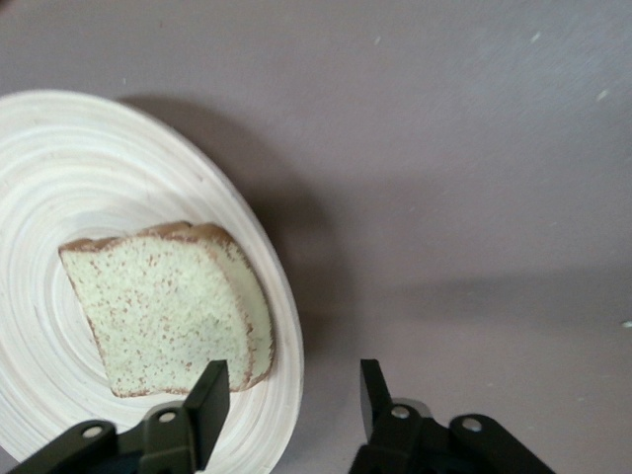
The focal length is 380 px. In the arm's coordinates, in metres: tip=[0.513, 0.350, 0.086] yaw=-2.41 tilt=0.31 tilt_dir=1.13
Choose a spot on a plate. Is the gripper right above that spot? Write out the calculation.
Plate: at (59, 197)
Where the gripper would land: (336, 304)
Gap right in the image ≈ -0.183 m
Gap up in the image ≈ 0.067 m
Image right, in the arm's axes = (cos(yaw), sin(yaw)) = (cos(-2.41), sin(-2.41)) = (-0.744, -0.668)
Image up, in the arm's axes = (-sin(yaw), cos(yaw)) = (0.668, -0.744)
Move = gap right × image right + gap up × image up = -0.183 × (-0.744, -0.668) + 0.067 × (0.668, -0.744) = (0.181, 0.072) m
New position = tip + move = (0.513, 0.350) + (0.181, 0.072) = (0.694, 0.422) m
Distance to move = √(0.181² + 0.072²) = 0.195 m
Lined up (within 0.02 m)? 0.195 ≥ 0.02, so no
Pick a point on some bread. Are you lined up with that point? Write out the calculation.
Bread: at (163, 306)
Where the gripper would land: (336, 304)
Gap right in the image ≈ -0.089 m
Gap up in the image ≈ 0.010 m
Image right, in the arm's axes = (cos(yaw), sin(yaw)) = (cos(-2.41), sin(-2.41)) = (-0.744, -0.668)
Image up, in the arm's axes = (-sin(yaw), cos(yaw)) = (0.668, -0.744)
Move = gap right × image right + gap up × image up = -0.089 × (-0.744, -0.668) + 0.010 × (0.668, -0.744) = (0.073, 0.052) m
New position = tip + move = (0.513, 0.350) + (0.073, 0.052) = (0.586, 0.402) m
Distance to move = √(0.073² + 0.052²) = 0.090 m
Lined up (within 0.02 m)? 0.090 ≥ 0.02, so no
